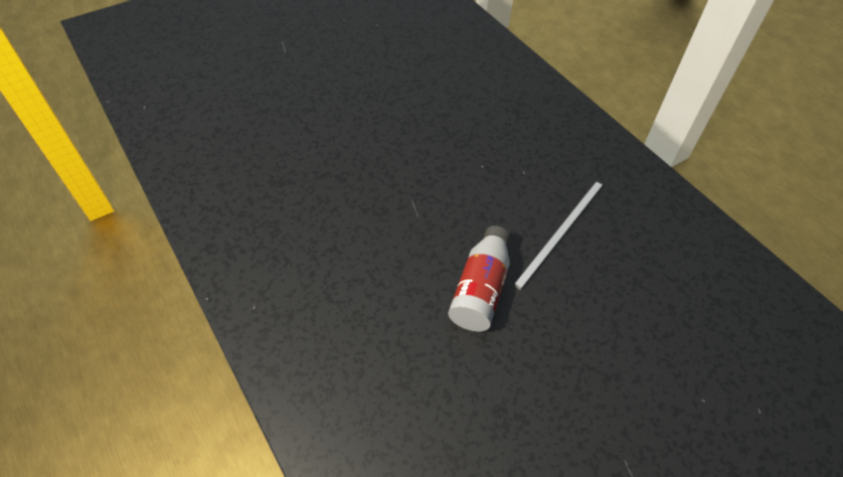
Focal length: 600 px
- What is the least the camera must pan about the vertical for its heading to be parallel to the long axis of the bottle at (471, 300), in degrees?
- Approx. 17°
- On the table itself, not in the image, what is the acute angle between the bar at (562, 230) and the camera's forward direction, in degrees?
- Approx. 36°
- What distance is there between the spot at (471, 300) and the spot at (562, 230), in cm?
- Approx. 18 centimeters
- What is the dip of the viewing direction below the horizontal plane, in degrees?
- Approx. 54°
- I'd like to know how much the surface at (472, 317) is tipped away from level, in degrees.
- Approx. 90°
